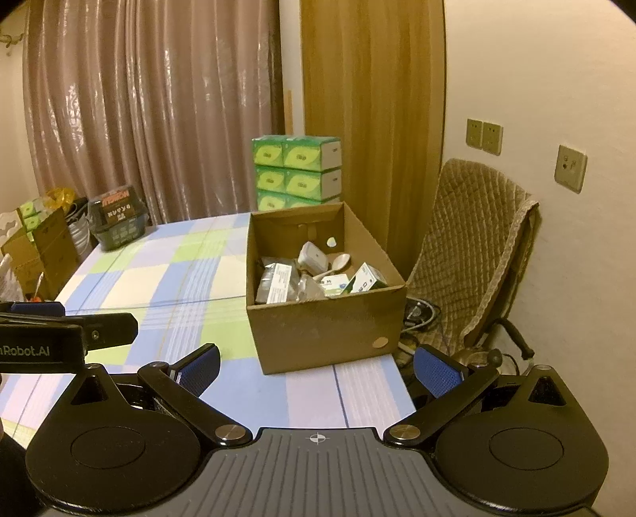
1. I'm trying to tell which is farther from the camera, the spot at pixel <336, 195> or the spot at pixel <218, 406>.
It would be the spot at pixel <336, 195>.
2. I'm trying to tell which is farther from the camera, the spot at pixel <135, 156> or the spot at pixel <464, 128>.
It would be the spot at pixel <135, 156>.
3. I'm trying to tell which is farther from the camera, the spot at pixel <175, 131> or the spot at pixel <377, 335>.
It would be the spot at pixel <175, 131>.
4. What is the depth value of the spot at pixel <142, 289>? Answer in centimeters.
Around 62.8 cm.
